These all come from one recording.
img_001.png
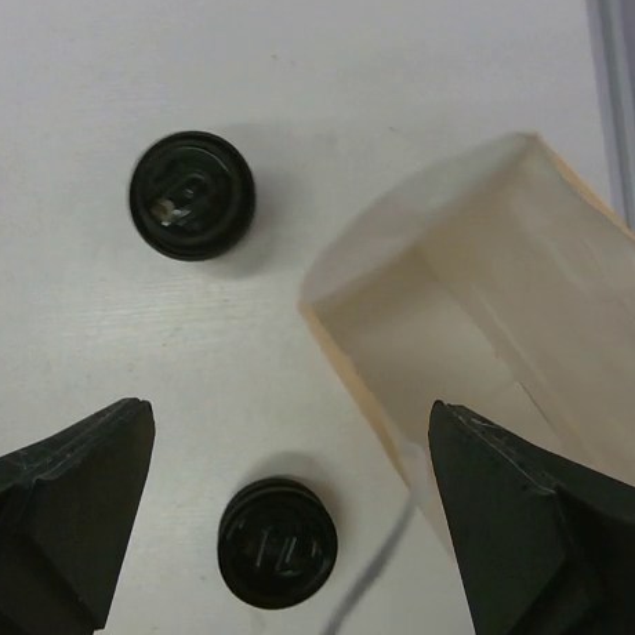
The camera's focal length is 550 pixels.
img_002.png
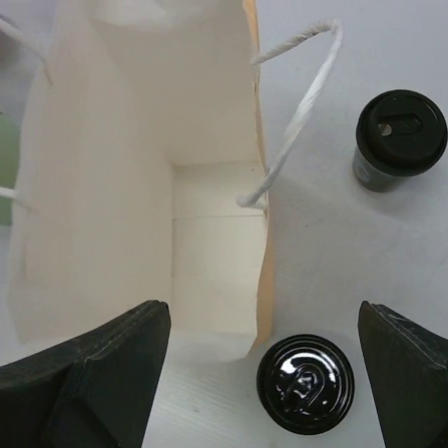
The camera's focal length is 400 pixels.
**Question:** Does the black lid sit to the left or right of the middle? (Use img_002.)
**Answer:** Right.

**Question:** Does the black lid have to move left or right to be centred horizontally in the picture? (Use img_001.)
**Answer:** Right.

